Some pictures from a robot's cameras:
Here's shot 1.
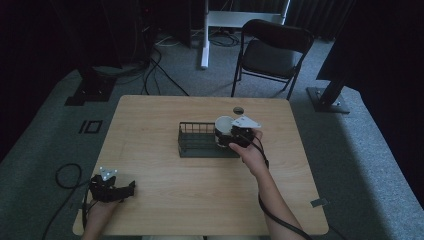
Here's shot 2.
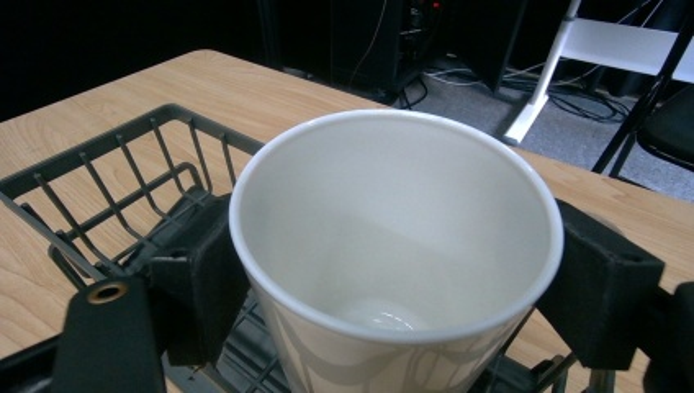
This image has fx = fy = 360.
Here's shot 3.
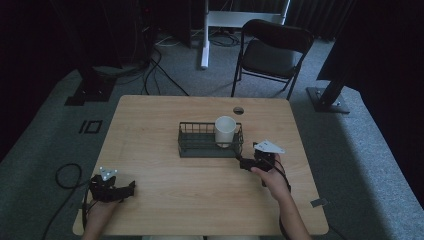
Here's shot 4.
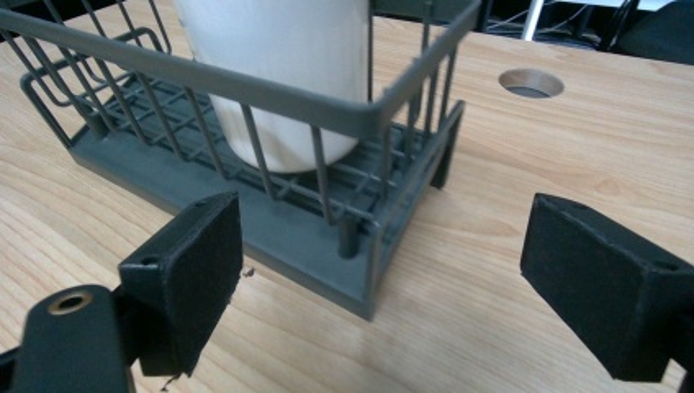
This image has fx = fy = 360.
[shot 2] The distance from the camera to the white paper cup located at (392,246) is 127 mm.
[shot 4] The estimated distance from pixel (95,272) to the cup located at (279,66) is 145 mm.
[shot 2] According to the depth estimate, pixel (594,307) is 68 mm from the camera.
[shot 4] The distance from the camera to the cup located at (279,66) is 123 mm.
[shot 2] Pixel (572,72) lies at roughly 1719 mm from the camera.
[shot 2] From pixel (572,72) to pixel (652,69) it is 452 mm.
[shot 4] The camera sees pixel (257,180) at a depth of 187 mm.
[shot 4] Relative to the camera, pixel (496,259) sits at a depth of 174 mm.
